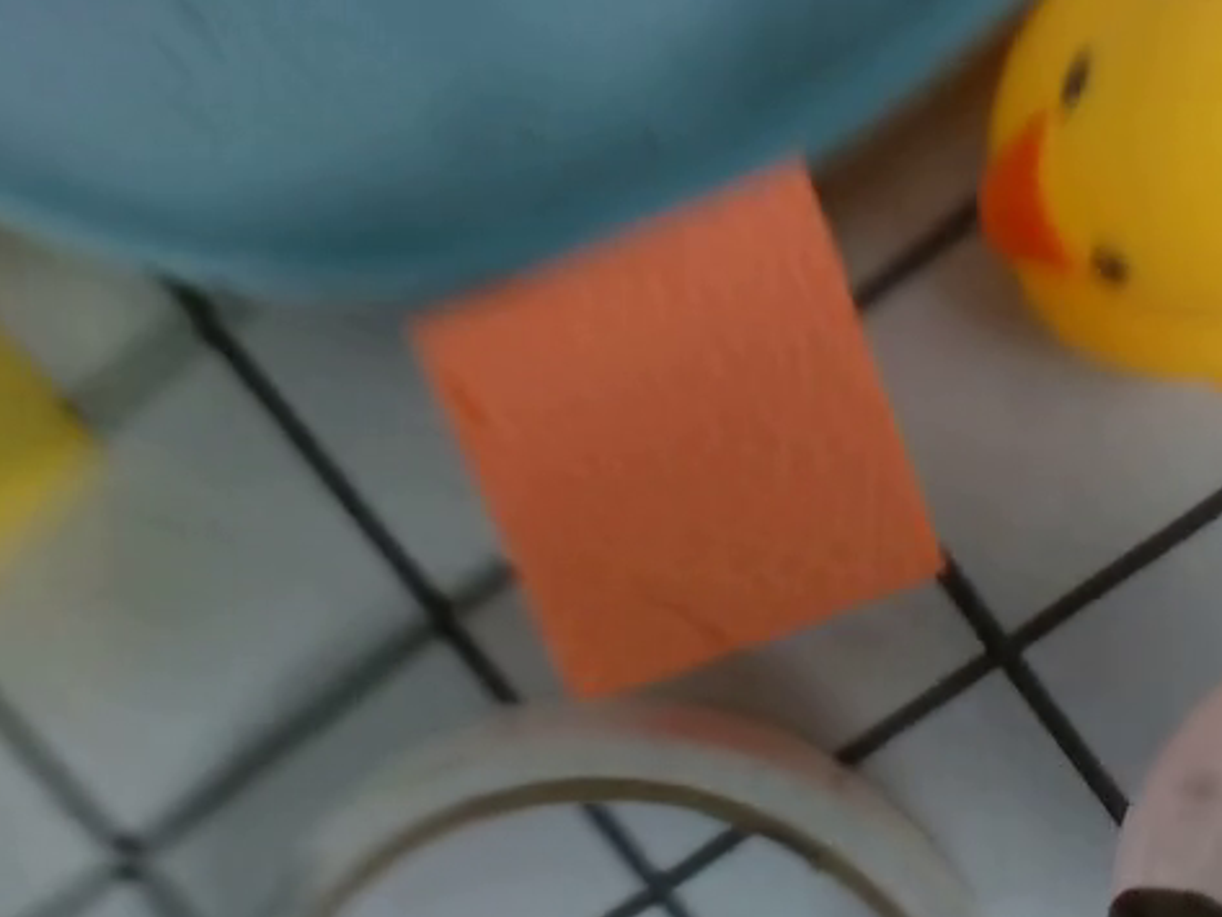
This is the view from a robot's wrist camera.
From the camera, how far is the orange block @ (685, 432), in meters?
Roughly 0.143 m
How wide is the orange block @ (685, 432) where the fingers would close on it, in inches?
Roughly 1.5 in
